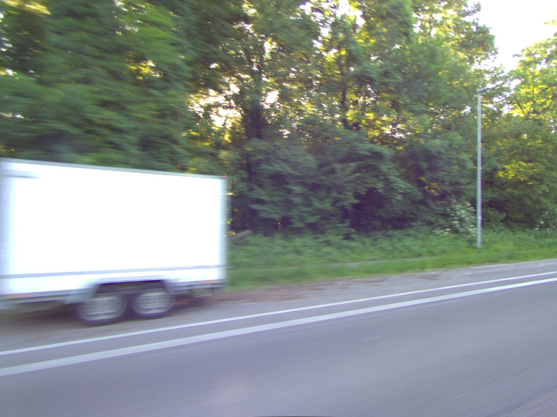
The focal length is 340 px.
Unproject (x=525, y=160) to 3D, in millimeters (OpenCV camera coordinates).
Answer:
(17533, -3291, 23476)

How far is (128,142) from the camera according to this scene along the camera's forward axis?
1144cm

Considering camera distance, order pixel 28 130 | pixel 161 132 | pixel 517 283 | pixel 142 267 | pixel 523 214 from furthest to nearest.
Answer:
1. pixel 523 214
2. pixel 161 132
3. pixel 28 130
4. pixel 517 283
5. pixel 142 267

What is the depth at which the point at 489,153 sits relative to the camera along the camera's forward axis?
22280 millimetres

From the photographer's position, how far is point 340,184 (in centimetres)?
1644

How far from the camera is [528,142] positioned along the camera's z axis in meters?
22.1

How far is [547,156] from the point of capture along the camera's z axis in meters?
23.1

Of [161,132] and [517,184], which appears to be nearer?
[161,132]

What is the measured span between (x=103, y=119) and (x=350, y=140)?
9916 millimetres

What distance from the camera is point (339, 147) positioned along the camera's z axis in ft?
49.1

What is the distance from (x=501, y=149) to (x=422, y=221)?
860cm

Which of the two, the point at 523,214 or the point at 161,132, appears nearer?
the point at 161,132

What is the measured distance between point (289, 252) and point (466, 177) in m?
14.0

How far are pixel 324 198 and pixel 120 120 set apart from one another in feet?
30.3

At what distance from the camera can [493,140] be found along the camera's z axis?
23.2 m

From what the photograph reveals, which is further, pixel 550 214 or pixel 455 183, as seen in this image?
pixel 550 214

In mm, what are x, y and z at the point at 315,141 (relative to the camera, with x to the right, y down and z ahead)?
(1780, -3069, 16311)

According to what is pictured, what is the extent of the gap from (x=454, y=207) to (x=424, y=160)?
4656 mm

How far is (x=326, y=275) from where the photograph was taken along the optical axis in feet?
30.5

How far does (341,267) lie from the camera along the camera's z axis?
10023 mm

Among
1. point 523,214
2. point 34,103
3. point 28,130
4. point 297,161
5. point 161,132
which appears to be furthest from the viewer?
point 523,214

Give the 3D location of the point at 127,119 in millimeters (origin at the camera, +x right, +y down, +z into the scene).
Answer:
(-4530, -2581, 10576)

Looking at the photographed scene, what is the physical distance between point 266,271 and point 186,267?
3.34m
